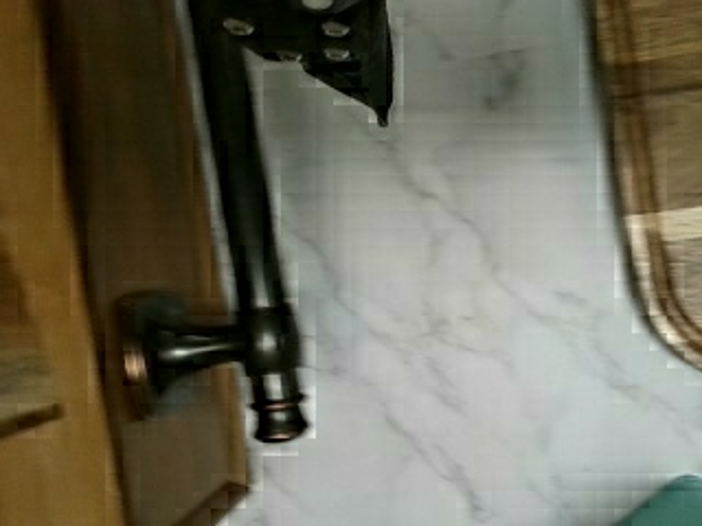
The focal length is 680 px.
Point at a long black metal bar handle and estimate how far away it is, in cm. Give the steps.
Pixel: (268, 332)
Opposite edges: (223, 222), (271, 215)
Size in pixels = sqrt((271 - 223)^2 + (222 - 215)^2) = 49 px
Real size: about 2.0 cm
Depth = focal length * real size / size in pixels = 680 * 2.0 / 49 = 27.8 cm
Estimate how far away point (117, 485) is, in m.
0.242
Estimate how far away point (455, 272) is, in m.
0.351
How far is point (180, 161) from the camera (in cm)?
34.0
